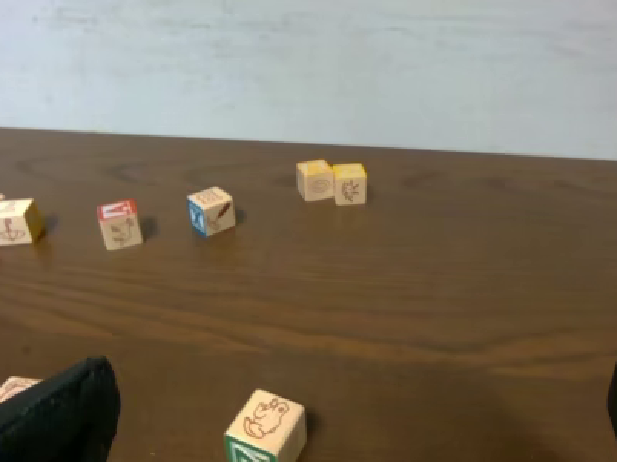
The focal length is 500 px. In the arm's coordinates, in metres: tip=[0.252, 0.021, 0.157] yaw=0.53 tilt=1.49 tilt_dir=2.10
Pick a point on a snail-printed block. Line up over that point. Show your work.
Snail-printed block: at (267, 430)
Going straight down, the gripper lands: below the picture
Offset right in the picture ≈ -0.044 m
Offset up in the picture ≈ 0.094 m
Picture right, in the arm's axes = (cos(yaw), sin(yaw)) = (cos(0.53), sin(0.53)) = (0.863, 0.506)
Picture up, in the arm's axes = (-sin(yaw), cos(yaw)) = (-0.506, 0.863)
Move = offset right × picture right + offset up × picture up = -0.044 × (0.863, 0.506) + 0.094 × (-0.506, 0.863) = (-0.086, 0.059) m
New position = tip + move = (0.252, 0.021) + (-0.086, 0.059) = (0.166, 0.080) m
Length of the move = √((-0.086)² + 0.059²) = 0.104 m
Lined up already (within 0.02 m)? 0.104 ≥ 0.02, so no
